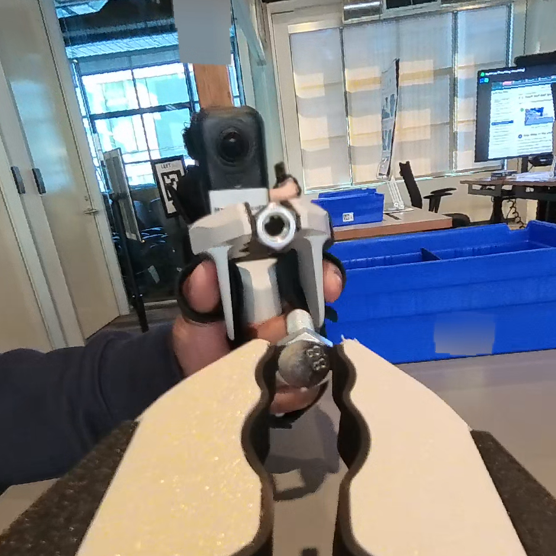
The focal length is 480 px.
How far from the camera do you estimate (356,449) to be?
9.0 centimetres

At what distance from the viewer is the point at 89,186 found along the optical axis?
421.2 cm

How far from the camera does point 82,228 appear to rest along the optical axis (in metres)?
3.948

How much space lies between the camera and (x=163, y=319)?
4.119m

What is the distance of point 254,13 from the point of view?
562.9cm

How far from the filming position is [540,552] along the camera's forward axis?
62 millimetres

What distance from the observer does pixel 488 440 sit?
8.6cm

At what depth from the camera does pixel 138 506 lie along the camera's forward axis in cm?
7.2

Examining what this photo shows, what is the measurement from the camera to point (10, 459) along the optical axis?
345 millimetres
